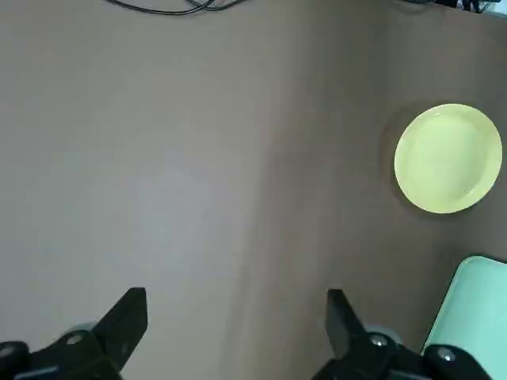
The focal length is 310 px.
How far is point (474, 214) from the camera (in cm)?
55.3
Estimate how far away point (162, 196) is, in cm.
53.7
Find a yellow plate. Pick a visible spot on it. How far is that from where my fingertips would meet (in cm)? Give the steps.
Where the fingertips would meet: at (238, 294), depth ≈ 15.6 cm
Yellow plate: at (448, 158), depth ≈ 53.4 cm
Forward = object depth - fingertip depth = 53.4 - 15.6 = 37.8 cm
Right of the fingertips ≈ 34.8 cm
Down from the fingertips ≈ -11.3 cm
Distance = √(forward² + right² + down²) = √(37.8² + 34.8² + (-11.3)²) = 52.6 cm
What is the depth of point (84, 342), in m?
0.10
